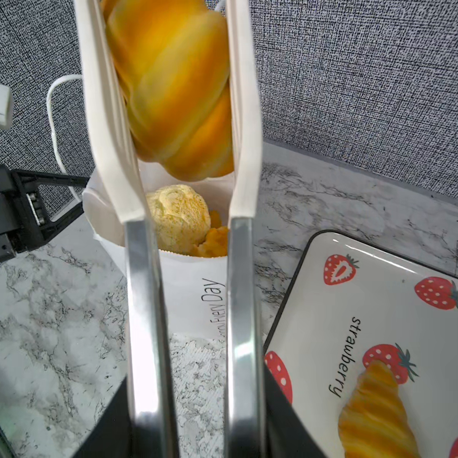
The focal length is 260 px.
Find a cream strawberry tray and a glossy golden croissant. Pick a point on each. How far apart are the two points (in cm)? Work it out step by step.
Cream strawberry tray: at (369, 306), depth ≈ 39.5 cm
Glossy golden croissant: at (374, 431), depth ≈ 28.3 cm
Offset in the image plane ≈ 11.6 cm
Depth offset = 39.5 − 28.3 = 11.2 cm
Total distance = √(offset in the image plane² + depth offset²) = √(11.6² + 11.2²) = 16.1 cm
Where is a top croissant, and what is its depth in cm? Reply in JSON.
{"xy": [168, 37], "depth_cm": 9.5}
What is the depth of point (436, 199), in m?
0.49
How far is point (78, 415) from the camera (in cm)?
37.4
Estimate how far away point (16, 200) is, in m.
0.21
